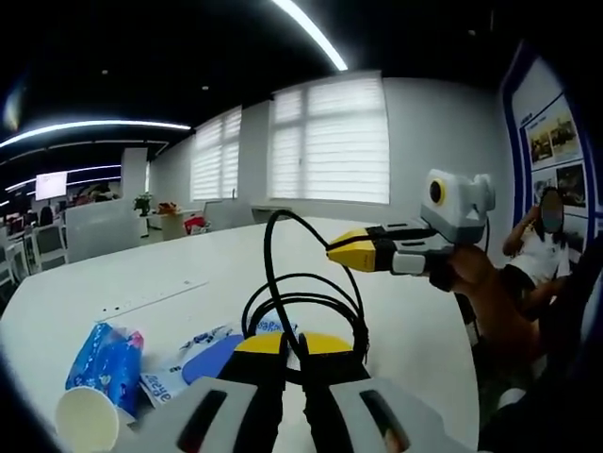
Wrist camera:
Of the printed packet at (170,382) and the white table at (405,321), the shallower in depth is the printed packet.
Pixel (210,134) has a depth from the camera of 332 cm.
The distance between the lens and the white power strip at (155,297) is 34 cm.
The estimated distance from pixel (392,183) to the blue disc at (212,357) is 216 cm.
